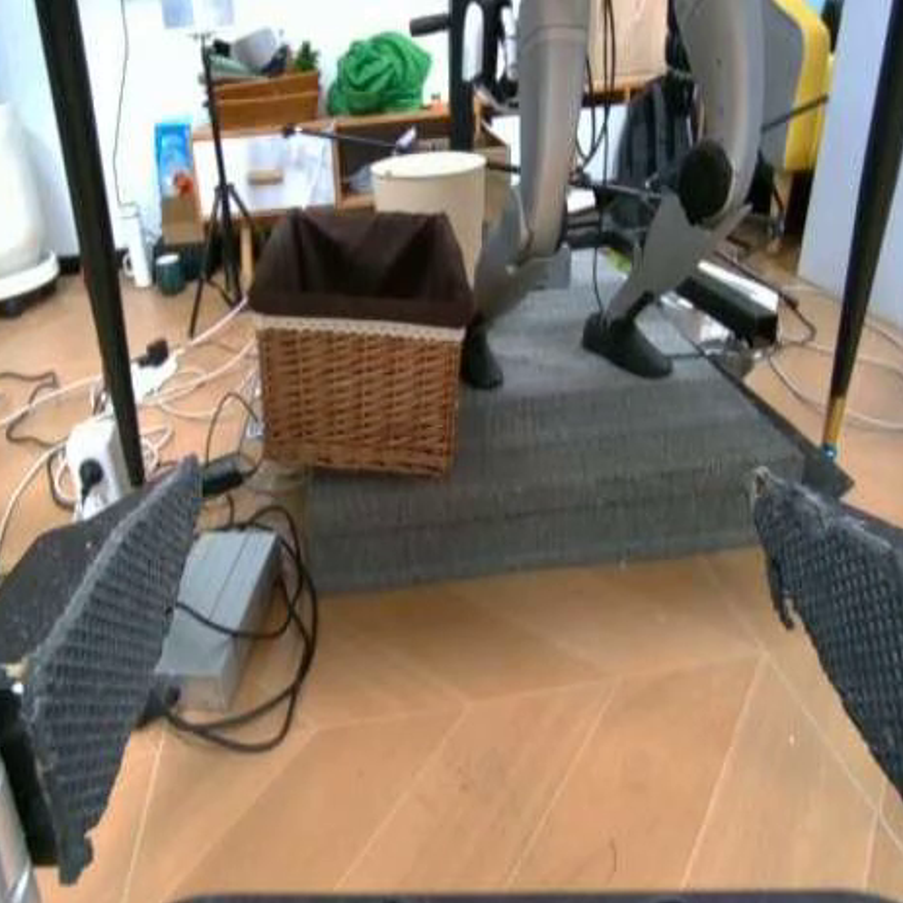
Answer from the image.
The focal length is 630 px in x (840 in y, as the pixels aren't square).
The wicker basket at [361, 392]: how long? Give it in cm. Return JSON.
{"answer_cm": 28.4}
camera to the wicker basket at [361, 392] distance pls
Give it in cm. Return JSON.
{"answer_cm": 92.8}
